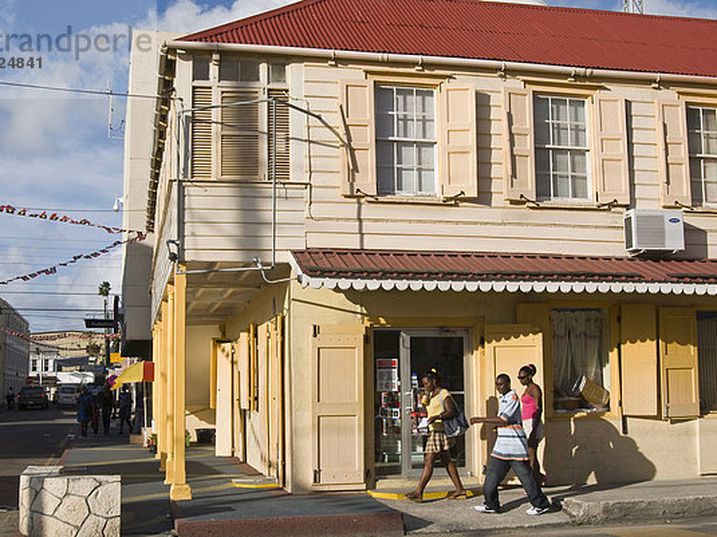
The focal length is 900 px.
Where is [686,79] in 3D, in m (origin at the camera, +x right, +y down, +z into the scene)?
(5.15, -2.96, 14.18)

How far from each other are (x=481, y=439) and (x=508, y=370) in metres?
1.07

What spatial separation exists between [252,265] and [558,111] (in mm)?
5292

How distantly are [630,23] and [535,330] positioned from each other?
269 inches

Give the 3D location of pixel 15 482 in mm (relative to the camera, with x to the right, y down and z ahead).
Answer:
(-6326, 3954, 16642)

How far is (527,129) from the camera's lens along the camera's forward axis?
1348 centimetres

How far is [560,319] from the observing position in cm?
1373

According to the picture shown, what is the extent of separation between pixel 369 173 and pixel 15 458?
46.9 feet

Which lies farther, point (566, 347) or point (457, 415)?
point (566, 347)

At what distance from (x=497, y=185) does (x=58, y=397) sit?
6834cm

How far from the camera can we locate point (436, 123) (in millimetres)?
13323

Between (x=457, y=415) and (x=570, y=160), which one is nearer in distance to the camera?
(x=457, y=415)

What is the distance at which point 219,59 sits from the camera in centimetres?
1264

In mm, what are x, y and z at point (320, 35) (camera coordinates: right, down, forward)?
(-560, -3481, 13483)

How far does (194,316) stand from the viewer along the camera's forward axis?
21.0 metres

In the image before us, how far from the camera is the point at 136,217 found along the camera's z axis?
31.5 m

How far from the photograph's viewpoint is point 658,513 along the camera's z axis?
36.2 ft

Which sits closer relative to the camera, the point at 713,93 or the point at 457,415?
the point at 457,415

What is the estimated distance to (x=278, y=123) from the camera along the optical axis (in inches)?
504

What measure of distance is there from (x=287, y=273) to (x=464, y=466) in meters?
3.79

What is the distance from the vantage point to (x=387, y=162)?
13.2m
